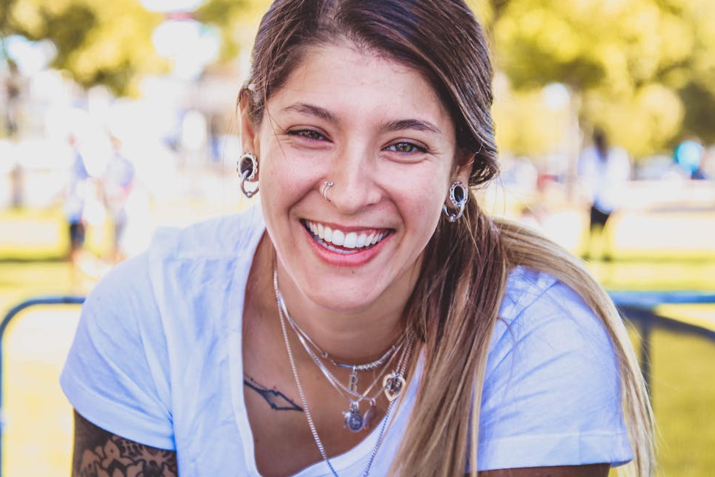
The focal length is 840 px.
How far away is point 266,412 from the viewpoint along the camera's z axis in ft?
6.63

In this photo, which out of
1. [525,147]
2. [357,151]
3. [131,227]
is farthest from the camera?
[525,147]

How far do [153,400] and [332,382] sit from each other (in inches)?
17.5

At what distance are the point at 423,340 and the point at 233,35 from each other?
32.8m

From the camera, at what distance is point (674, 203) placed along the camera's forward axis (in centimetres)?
3219

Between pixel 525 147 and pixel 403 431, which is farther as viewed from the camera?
pixel 525 147

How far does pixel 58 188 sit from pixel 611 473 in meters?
24.9

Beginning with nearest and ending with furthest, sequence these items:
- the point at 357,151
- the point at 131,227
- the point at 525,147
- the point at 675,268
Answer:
the point at 357,151 < the point at 131,227 < the point at 675,268 < the point at 525,147

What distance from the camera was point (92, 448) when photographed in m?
1.92

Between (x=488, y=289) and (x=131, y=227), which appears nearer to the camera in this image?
(x=488, y=289)

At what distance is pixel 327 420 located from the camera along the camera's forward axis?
80.8 inches

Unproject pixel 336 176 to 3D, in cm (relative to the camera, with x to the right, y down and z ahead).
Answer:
(-4, -13, 178)

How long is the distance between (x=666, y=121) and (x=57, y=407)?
39.6 m

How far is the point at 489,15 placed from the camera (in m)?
12.9

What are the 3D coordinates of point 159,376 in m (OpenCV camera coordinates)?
(-0.44, 0.31, 1.89)

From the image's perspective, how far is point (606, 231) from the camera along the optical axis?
13260 mm

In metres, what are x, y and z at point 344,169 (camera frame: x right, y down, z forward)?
(-0.03, -0.14, 1.76)

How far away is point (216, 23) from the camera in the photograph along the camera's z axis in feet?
111

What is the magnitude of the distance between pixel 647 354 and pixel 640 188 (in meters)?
45.1

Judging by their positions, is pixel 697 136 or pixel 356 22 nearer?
pixel 356 22

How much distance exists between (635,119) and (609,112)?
2218 millimetres

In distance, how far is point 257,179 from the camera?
6.63ft

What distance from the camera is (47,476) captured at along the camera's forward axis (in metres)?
4.24
